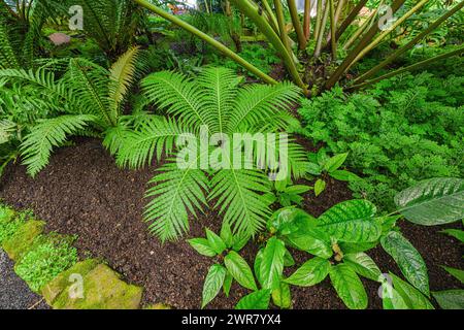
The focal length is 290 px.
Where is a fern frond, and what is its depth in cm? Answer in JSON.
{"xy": [174, 199], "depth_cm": 87.2}
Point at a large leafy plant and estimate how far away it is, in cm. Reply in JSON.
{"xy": [207, 122], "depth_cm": 115.4}
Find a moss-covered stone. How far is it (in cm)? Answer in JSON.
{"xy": [101, 292], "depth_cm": 88.2}
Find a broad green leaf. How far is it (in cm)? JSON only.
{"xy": [407, 260], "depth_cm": 81.8}
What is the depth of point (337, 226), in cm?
82.8
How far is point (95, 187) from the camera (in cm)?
114.4
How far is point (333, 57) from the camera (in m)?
1.545
